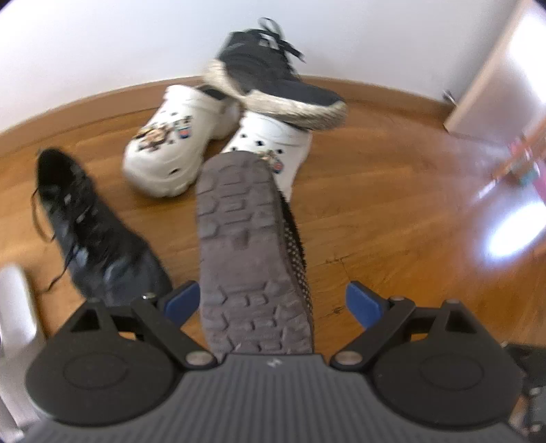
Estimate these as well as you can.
From the lens, the point at <99, 237> is about 21.9 cm away.
From the lens, the point at <141, 207> is about 30.6 cm away.
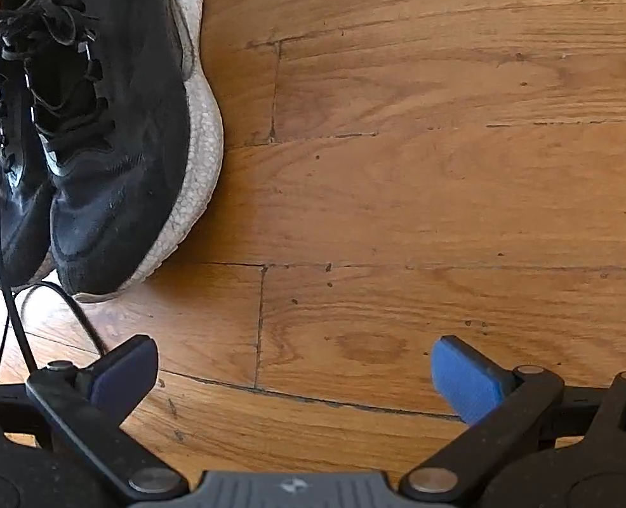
From the lens, the point at <338, 238> is about 23.6 cm away.
From the lens, the point at <371, 447> is about 21.7 cm away.
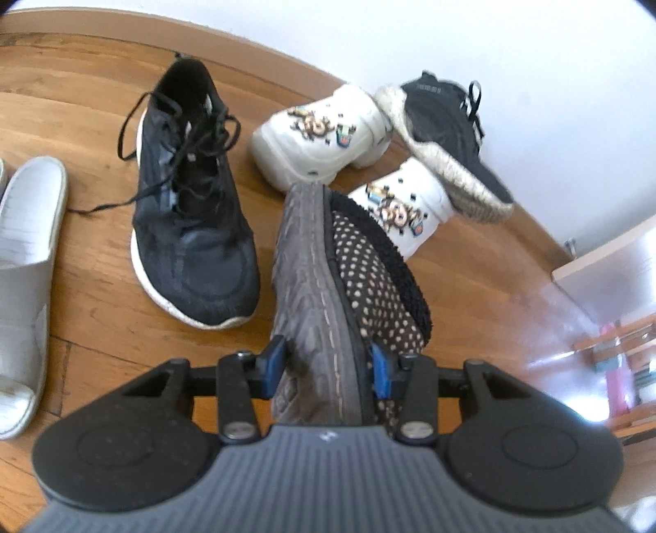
From the lens, the point at <119, 150> is about 25.3 cm away.
From the lens, the point at <124, 402> is about 6.1 cm away.
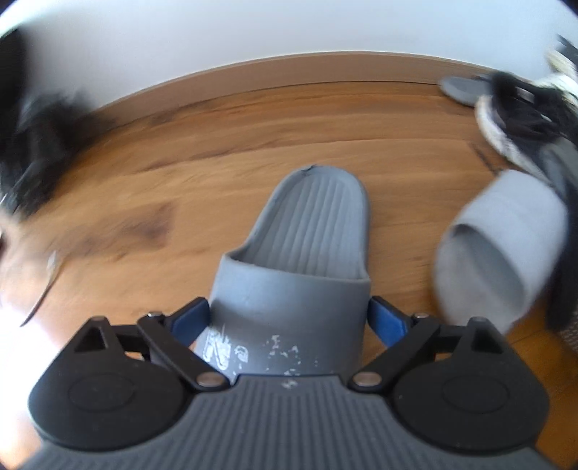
From the lens, the point at <202, 94> is about 42.4 cm away.
From the lens, the point at <166, 349> is about 7.2 cm away.
